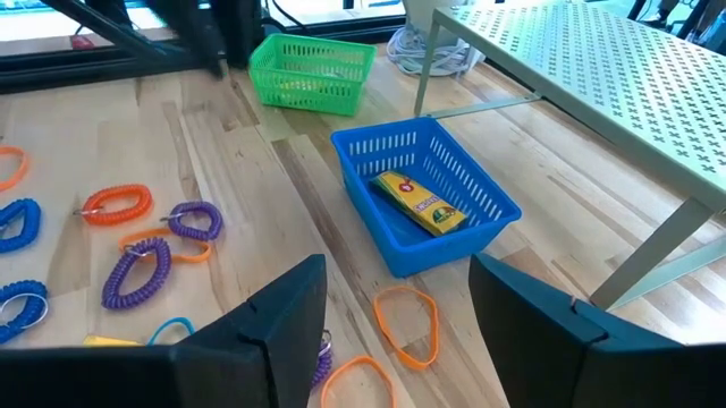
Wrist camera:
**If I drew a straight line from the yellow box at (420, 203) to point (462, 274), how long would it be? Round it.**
I get 8 cm.

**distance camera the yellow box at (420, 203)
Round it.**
The camera is 35 cm from the yellow box at (420, 203).

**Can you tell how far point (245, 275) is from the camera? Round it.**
Depth: 30 cm.

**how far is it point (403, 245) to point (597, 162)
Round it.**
Roughly 29 cm in a straight line.

